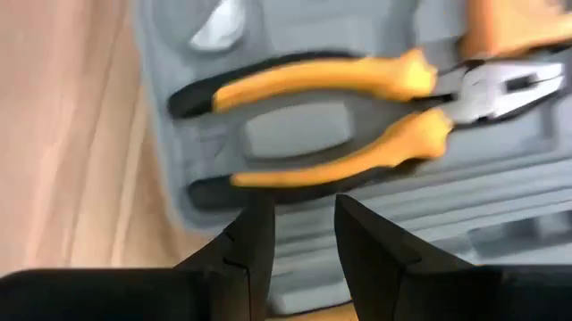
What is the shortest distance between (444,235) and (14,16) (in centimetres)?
22.0

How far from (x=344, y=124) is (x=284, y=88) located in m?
0.029

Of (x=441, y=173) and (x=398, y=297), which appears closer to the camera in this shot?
(x=398, y=297)

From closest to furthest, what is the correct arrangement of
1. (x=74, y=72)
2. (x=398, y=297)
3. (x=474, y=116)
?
(x=398, y=297), (x=474, y=116), (x=74, y=72)

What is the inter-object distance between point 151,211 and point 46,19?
0.104m

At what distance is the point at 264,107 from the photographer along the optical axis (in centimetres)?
12.4

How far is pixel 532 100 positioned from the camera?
0.116 meters

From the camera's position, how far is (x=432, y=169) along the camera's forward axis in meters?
0.123

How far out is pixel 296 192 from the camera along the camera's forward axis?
0.115 metres

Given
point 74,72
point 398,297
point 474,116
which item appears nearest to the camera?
point 398,297

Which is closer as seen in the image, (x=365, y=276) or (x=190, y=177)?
(x=365, y=276)

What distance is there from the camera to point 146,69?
0.439 feet

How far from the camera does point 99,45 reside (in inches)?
5.43

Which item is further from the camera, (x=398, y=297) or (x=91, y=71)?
(x=91, y=71)

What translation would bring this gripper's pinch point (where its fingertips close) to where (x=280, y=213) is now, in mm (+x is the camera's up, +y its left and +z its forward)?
(-4, 13, 13)

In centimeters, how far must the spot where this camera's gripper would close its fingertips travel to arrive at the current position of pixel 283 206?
1.5

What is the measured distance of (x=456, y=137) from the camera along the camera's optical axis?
0.400 feet

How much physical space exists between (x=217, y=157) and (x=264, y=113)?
0.028 m

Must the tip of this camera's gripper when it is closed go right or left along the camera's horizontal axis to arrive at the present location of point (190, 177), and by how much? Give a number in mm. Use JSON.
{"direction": "left", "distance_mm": 51}

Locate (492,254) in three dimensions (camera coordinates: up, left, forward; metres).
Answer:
(-0.040, -0.087, 0.122)

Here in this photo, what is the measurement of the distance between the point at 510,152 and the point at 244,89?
116mm

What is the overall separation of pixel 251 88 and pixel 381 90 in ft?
0.174

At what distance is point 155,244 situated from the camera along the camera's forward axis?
140mm

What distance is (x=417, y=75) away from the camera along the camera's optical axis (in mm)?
115

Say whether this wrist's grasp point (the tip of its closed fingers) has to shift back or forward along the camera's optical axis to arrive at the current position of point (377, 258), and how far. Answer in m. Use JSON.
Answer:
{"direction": "back", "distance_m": 0.039}

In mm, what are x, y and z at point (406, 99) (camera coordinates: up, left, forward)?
(26, -50, 121)

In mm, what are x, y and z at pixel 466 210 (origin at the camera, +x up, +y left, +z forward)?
(-21, -77, 123)
